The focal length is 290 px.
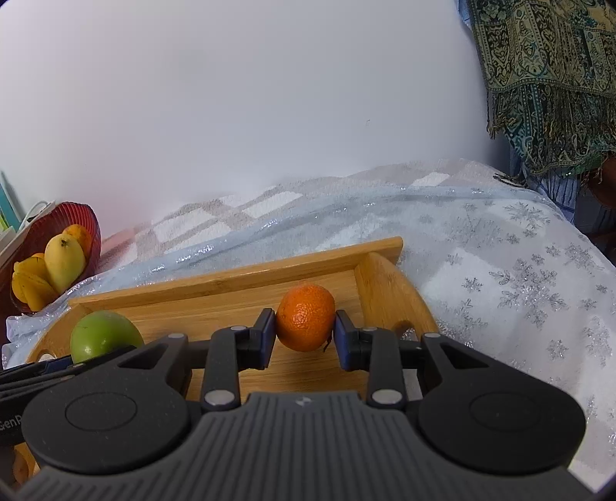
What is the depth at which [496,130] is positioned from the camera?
352mm

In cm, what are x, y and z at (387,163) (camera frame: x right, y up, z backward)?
(15.2, 15.3, -50.2)

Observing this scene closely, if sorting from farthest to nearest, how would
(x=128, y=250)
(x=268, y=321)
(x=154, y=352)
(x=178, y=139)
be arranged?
(x=178, y=139), (x=128, y=250), (x=268, y=321), (x=154, y=352)

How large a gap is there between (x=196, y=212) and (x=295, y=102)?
0.256 m

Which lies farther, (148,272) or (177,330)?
(148,272)

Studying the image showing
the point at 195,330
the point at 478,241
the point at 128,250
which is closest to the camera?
the point at 195,330

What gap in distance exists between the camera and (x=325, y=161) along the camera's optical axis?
49.9 cm

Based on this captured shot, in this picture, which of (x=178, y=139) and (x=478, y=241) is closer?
(x=478, y=241)

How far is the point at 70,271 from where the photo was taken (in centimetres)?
30.5

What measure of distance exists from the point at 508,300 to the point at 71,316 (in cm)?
43.6

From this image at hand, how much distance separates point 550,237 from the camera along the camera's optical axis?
224 mm

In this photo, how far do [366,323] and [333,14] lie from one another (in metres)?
0.451

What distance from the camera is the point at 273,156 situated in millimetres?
492

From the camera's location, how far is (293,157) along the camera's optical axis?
494 millimetres

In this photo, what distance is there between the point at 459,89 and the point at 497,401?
0.543 m

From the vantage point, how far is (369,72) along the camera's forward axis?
16.01 inches

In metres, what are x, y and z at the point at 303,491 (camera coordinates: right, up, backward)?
(0.000, -0.038, -0.033)

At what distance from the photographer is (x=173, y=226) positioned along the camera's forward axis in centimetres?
44.6

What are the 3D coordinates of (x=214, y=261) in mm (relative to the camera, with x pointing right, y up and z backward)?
(-103, -17, -314)

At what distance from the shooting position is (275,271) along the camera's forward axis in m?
0.235

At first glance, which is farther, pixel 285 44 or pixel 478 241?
pixel 285 44

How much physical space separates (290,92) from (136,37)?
308mm

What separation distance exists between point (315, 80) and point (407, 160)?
22.0 centimetres
